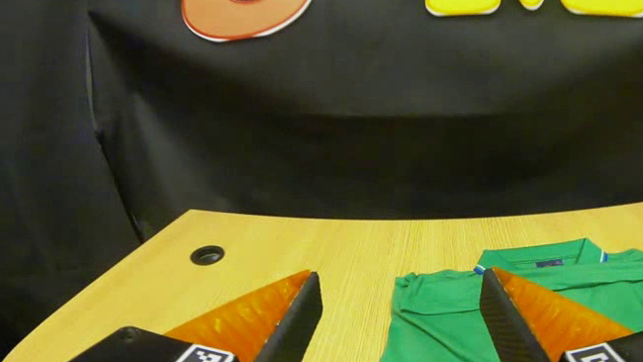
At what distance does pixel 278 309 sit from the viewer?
110mm

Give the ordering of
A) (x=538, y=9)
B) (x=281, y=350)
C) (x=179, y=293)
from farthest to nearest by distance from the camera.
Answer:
(x=179, y=293), (x=538, y=9), (x=281, y=350)

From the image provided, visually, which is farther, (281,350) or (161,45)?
(161,45)

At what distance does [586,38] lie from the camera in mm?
294

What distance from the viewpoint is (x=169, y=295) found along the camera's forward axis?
0.43m

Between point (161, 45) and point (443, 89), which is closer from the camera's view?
point (443, 89)

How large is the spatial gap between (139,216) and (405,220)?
665 millimetres

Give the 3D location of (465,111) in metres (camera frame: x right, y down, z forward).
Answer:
(0.205, -0.115, 0.412)

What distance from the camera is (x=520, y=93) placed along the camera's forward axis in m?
0.37

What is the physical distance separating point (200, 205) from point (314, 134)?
34.1 cm

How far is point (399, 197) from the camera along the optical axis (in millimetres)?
516

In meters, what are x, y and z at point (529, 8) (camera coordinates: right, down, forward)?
(0.275, -0.279, 0.310)

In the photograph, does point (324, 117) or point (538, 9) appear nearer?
point (538, 9)

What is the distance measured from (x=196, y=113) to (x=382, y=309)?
1.668ft

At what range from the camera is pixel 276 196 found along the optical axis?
0.60 meters

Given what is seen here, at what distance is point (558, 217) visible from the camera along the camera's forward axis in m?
0.41

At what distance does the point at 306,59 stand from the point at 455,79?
234 millimetres

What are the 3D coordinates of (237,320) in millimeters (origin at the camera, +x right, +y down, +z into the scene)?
(-33, 56, 101)

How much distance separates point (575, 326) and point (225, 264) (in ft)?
1.65

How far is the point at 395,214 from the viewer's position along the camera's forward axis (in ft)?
1.74

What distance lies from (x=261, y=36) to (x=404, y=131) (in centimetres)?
29.5

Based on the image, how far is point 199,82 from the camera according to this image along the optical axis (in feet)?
1.81

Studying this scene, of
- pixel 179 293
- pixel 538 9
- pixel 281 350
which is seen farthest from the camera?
pixel 179 293
